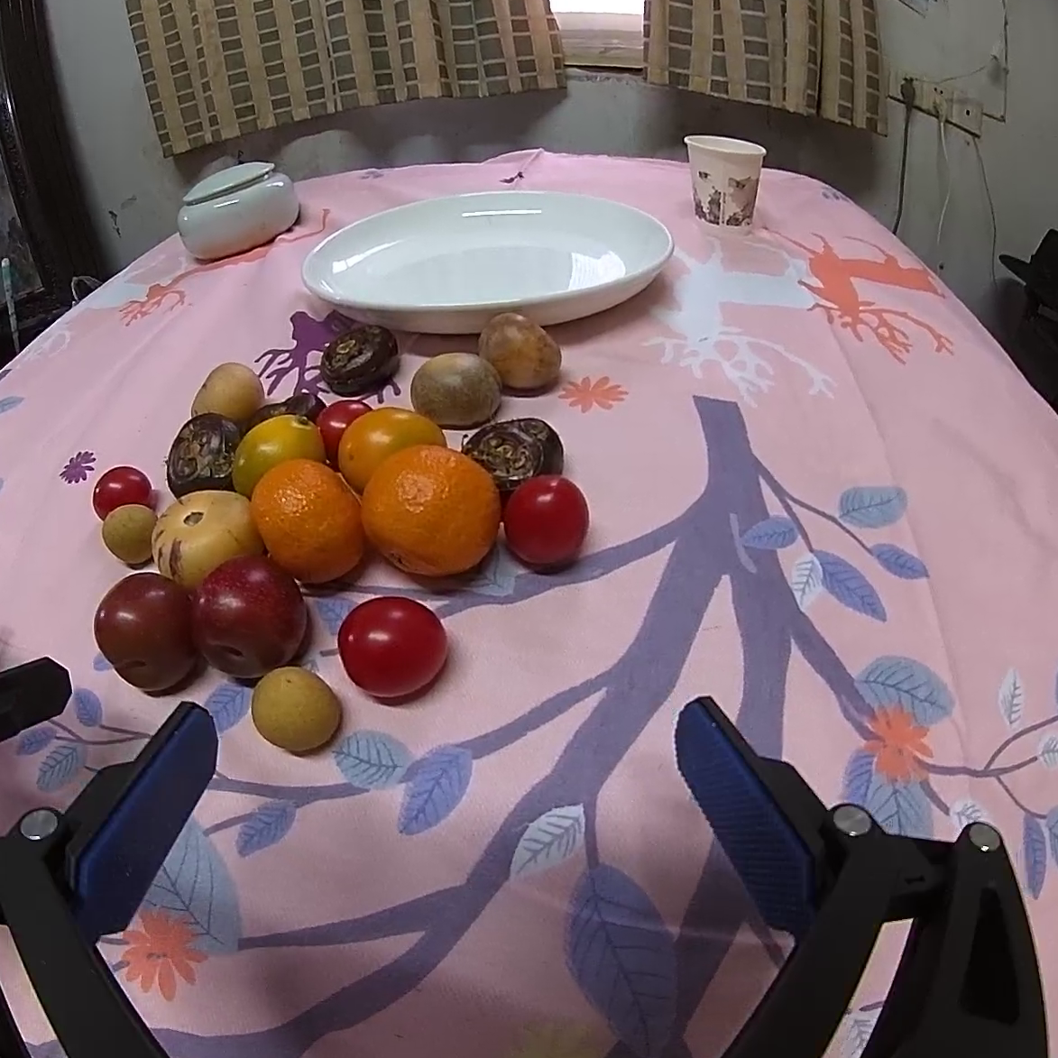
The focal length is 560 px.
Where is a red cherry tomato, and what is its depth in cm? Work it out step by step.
Position in the image: (391, 639)
Opposite edges: (342, 663), (443, 629)
Size in the image = √((443 − 342)² + (663 − 629)²) = 107 px
Physical size ≈ 3.1 cm
Depth = focal length × physical size / size in the image = 560 × 3.1 / 107 = 16.2 cm
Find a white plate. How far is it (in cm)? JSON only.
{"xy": [442, 264], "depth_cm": 37.4}
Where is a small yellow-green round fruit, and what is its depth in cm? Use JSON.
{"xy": [297, 713], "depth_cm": 14.9}
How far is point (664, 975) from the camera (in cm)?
10.1
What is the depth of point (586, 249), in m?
0.361
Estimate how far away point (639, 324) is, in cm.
29.4
